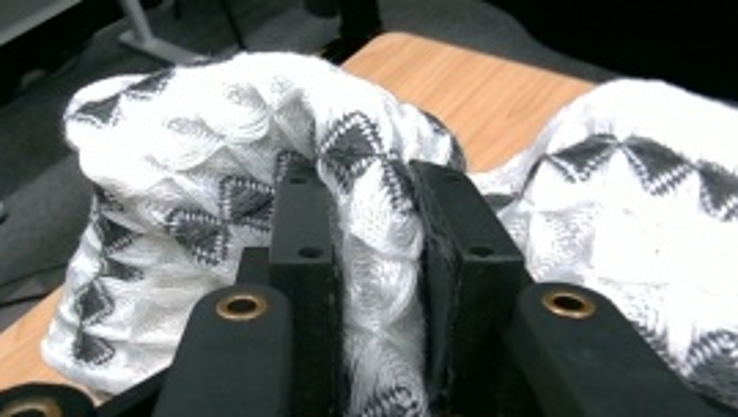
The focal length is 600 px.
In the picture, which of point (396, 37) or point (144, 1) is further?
point (144, 1)

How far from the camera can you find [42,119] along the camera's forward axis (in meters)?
1.877

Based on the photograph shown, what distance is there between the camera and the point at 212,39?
81.10 inches

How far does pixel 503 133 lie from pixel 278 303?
18.56 inches

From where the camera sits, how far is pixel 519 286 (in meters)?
0.082

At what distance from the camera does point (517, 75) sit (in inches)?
22.79

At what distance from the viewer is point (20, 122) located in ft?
6.184

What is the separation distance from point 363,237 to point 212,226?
3.2 cm

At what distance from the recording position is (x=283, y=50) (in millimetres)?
1921

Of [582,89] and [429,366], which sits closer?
[429,366]

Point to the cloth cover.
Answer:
(201,160)

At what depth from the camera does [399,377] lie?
8.5cm

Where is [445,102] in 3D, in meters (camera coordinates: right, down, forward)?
(0.070, -0.098, 0.563)

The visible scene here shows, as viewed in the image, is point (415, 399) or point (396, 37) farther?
point (396, 37)

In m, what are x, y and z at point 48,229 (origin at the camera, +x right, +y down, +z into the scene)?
(-0.840, 0.053, 1.498)

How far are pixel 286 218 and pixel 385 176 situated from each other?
0.057 feet

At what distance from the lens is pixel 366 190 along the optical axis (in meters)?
0.094
